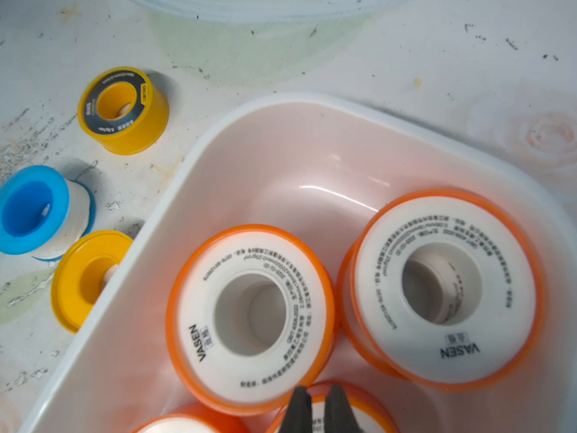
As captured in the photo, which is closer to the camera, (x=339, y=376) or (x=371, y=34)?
(x=339, y=376)

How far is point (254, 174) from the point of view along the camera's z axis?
17.4 cm

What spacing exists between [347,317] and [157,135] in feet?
0.59

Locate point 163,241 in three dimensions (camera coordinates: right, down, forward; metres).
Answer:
(-0.053, 0.010, 0.136)

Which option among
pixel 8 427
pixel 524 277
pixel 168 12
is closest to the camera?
pixel 524 277

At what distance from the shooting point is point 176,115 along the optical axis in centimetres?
23.2

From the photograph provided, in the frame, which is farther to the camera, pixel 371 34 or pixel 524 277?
pixel 371 34

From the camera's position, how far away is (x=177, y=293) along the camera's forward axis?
0.13m

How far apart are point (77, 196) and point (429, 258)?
0.22m

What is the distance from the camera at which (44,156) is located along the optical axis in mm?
244

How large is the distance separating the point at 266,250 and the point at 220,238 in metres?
0.02

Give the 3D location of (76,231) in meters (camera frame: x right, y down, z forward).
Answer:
(-0.137, 0.009, 0.210)

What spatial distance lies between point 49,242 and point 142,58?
14.6 cm

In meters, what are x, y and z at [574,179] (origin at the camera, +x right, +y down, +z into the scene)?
(0.168, -0.020, 0.168)

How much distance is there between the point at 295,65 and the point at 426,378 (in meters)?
0.20

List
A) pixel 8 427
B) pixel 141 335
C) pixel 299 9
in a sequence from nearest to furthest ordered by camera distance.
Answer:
pixel 141 335, pixel 8 427, pixel 299 9

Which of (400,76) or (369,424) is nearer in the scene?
(369,424)

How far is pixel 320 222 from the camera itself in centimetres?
18.7

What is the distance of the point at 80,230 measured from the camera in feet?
0.70

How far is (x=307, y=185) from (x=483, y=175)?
3.91 inches

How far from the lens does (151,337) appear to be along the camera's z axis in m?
0.15

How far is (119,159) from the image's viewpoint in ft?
0.76

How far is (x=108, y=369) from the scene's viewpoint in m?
0.14
